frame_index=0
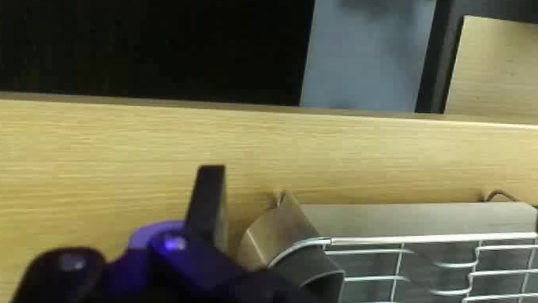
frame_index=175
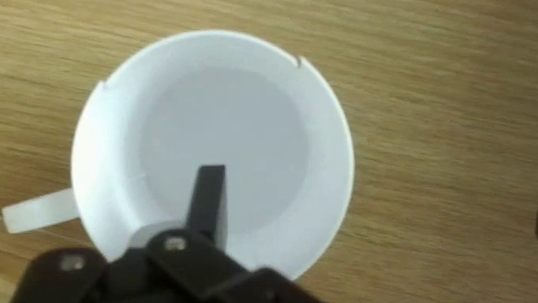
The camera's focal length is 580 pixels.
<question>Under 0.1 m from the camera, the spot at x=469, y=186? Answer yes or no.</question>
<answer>no</answer>
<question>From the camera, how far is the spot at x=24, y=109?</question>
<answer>Looks like 0.225 m.</answer>
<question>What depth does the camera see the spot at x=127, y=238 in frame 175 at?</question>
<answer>Around 0.170 m.</answer>
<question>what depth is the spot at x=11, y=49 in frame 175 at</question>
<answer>Estimated at 0.223 m.</answer>
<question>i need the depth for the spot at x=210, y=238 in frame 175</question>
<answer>0.126 m or so.</answer>
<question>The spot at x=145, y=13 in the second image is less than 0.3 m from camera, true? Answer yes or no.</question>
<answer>yes</answer>
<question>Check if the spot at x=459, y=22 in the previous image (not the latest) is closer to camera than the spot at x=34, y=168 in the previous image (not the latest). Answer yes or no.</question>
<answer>no</answer>
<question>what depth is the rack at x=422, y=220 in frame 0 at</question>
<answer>Roughly 0.520 m.</answer>
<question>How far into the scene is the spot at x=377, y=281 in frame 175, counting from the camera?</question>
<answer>0.232 m, roughly.</answer>
